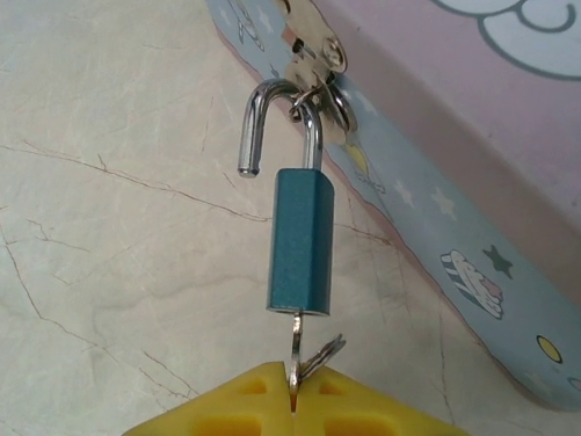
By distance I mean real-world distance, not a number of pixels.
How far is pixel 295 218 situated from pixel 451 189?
0.093ft

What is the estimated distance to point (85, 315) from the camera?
0.441ft

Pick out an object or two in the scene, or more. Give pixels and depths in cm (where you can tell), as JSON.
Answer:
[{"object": "thin silvery shackle", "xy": [256, 114], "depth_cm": 9.2}, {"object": "key", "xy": [295, 356]}, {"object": "tin", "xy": [443, 206], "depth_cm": 7.9}, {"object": "padlock", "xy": [302, 241], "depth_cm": 8.4}]

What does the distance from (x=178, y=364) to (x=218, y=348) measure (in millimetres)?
12

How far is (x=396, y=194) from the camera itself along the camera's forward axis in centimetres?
9.9

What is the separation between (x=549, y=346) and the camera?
0.08 meters

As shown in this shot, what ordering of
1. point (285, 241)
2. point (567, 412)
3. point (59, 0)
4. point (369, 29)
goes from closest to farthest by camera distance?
point (369, 29) → point (285, 241) → point (567, 412) → point (59, 0)

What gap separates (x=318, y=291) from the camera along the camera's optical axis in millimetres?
83

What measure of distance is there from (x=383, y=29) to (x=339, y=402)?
0.190ft

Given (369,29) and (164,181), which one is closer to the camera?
(369,29)

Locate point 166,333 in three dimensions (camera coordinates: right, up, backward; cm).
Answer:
(-3.5, -3.3, -12.9)

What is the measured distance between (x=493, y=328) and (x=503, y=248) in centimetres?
3.8

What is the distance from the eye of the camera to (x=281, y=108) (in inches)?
6.01

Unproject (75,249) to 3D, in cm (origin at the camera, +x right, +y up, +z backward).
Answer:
(-6.8, -1.0, -14.4)

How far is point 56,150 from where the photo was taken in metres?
0.16

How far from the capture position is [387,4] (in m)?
0.06

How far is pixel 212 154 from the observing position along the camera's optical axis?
150 mm

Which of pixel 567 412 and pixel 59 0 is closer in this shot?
pixel 567 412
